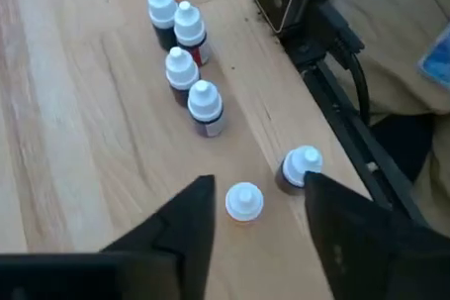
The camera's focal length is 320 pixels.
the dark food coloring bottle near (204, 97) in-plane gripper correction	left by 2.2 cm and up by 1.5 cm
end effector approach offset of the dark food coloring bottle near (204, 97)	5.3 cm
